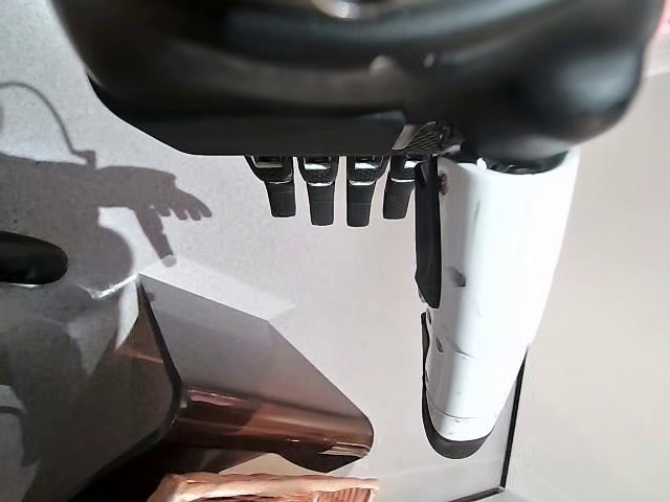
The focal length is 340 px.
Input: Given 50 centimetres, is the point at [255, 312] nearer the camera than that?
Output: no
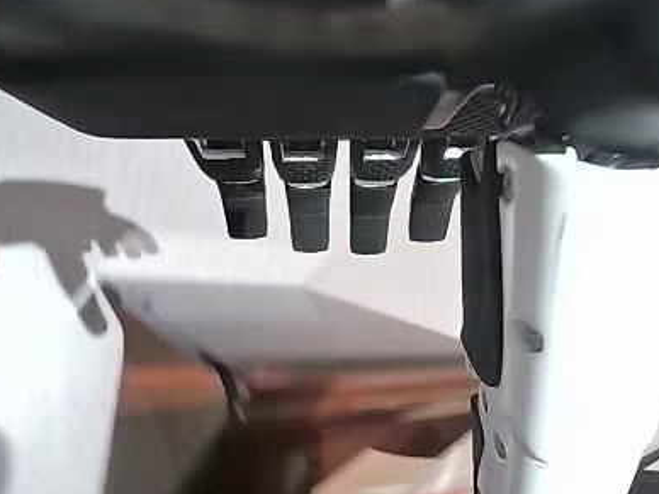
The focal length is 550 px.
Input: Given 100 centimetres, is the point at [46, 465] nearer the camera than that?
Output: yes
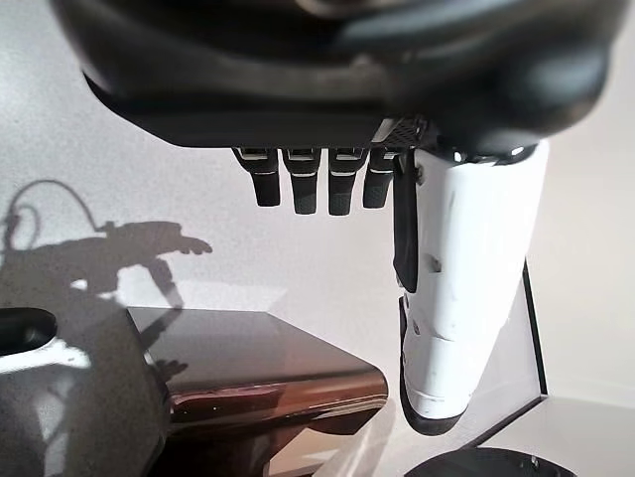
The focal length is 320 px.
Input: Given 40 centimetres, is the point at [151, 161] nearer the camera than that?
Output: no
